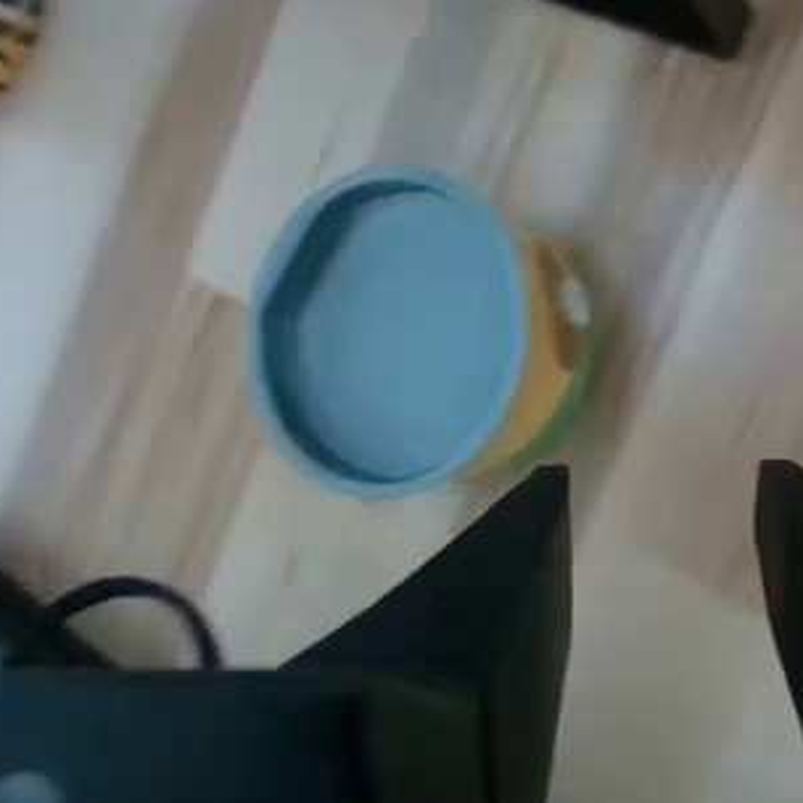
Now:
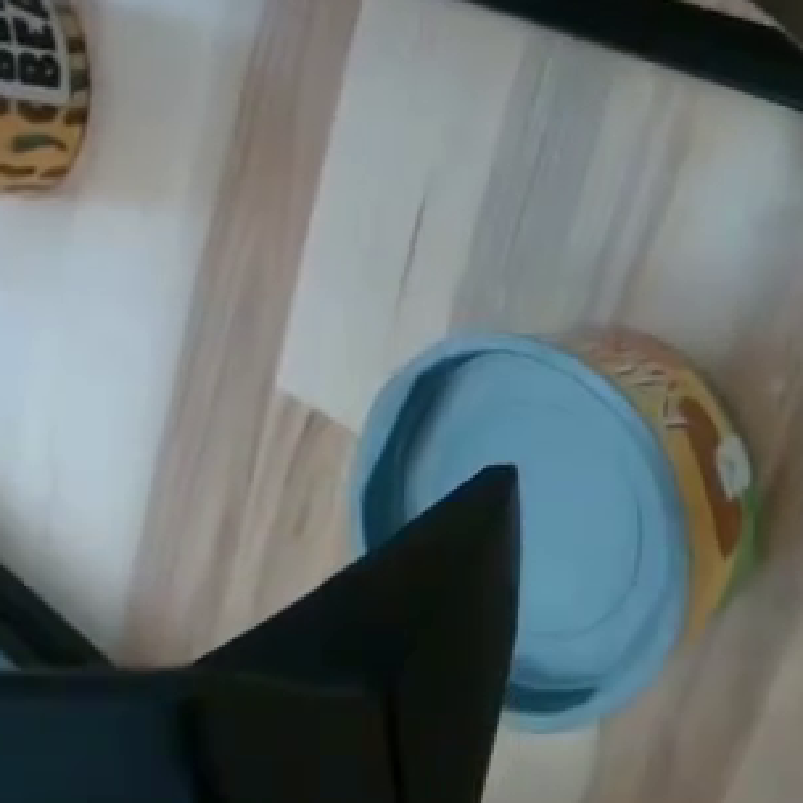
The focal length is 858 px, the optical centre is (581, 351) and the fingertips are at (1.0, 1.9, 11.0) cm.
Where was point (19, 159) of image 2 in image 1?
out of view
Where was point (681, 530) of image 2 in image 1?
[524, 319]
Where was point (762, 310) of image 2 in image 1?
[606, 192]
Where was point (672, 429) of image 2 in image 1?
[530, 256]
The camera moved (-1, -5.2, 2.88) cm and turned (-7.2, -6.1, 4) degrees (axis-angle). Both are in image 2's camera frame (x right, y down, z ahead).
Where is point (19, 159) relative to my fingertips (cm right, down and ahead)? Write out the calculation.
Match in image 1: out of view, so can't triangulate
Estimated depth: about 22.5 cm
Right of the camera: about -14.9 cm
Down from the camera: about -5.1 cm
Offset = (right, down, depth) - fingertips = (-14.9, -5.1, 22.5) - (1.0, 1.9, 11.0) = (-15.9, -7.0, 11.5) cm
Is that point where the fingertips would close? no
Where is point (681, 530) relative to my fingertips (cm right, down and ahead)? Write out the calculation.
Match in image 1: (524, 319)
Lens distortion: small
Without the rotation = (524, 319) rotated by (7.2, 6.1, -4) degrees = (609, 211)
Shift in y = 211 - 530 = -319 px
Pixels from centre = 211 - 351 = -140 px
Depth = (focal length * move down - pixels from centre * move ahead) / shift = (858 * (-5.2) - (-140) * 2.88) / (-319) = (-4461.6 - (-403.2)) / (-319) = -4058.4 / (-319) = 12.7 cm
Right of the camera = (x - centre x) * depth / focal length = (681 - 581) * 12.7 / 858 = 1.5 cm
Down from the camera = (y - centre y) * depth / focal length = (530 - 351) * 12.7 / 858 = 2.6 cm
Offset = (right, down, depth) - fingertips = (1.5, 2.6, 12.7) - (1.0, 1.9, 11.0) = (0.5, 0.7, 1.7) cm
Is that point where the fingertips would close? maybe
